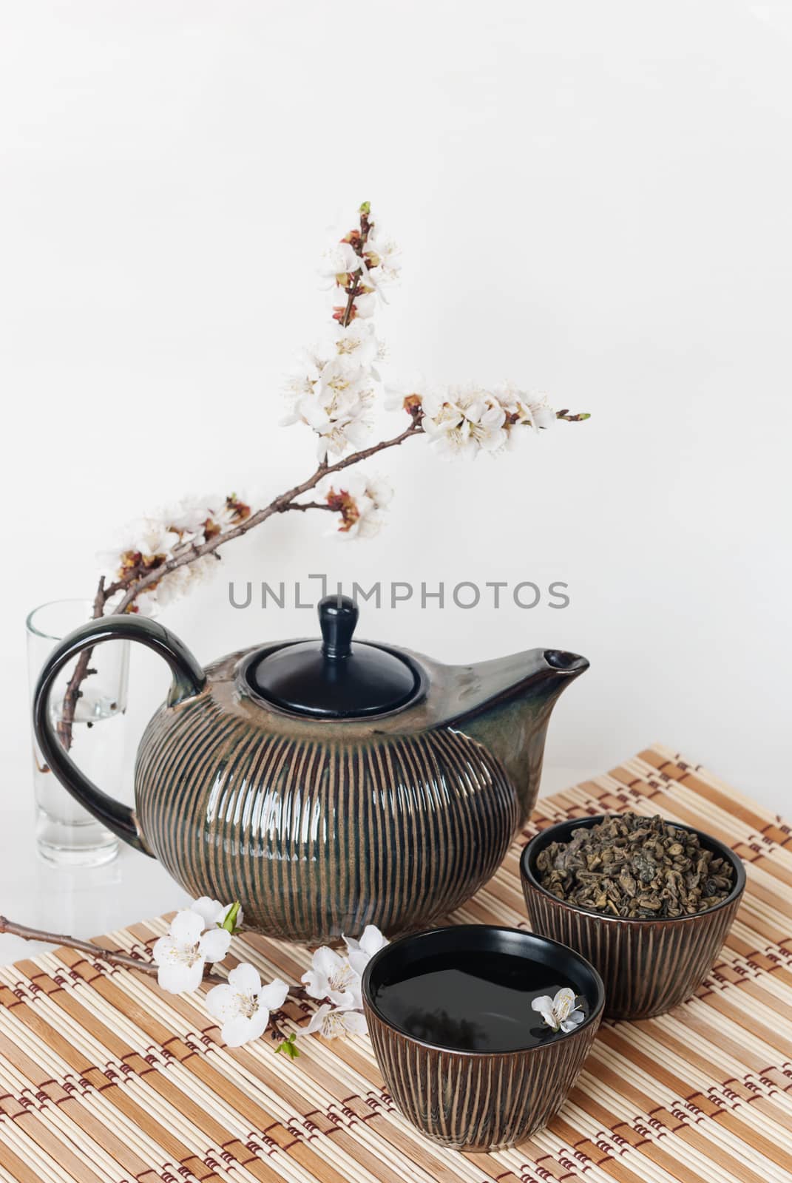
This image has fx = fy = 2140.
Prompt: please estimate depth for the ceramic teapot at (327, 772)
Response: 903 mm

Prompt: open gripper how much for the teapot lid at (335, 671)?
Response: 75 mm

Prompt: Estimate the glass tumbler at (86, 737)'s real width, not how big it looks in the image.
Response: 44 mm

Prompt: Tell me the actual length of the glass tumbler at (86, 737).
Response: 133 mm

